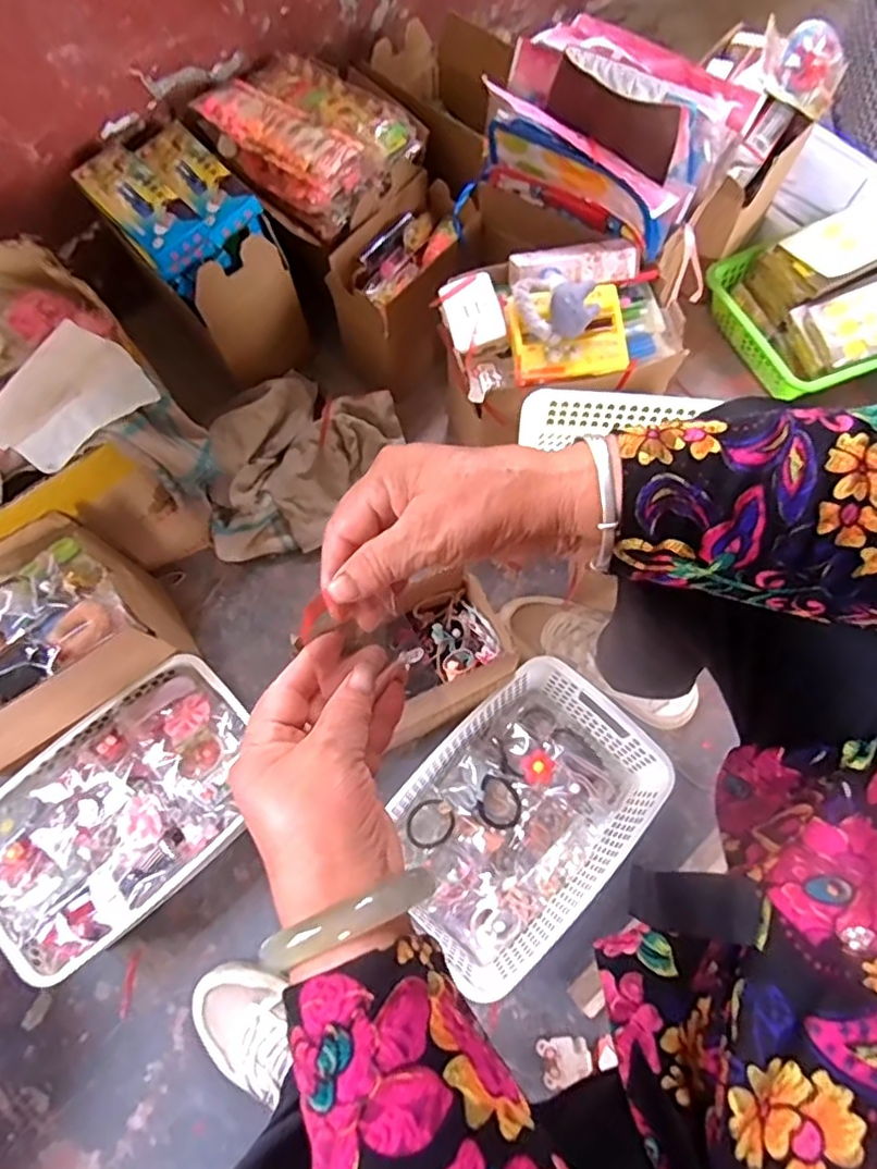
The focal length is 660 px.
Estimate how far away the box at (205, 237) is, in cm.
85.1
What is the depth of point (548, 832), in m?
0.648
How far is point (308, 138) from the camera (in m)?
0.795
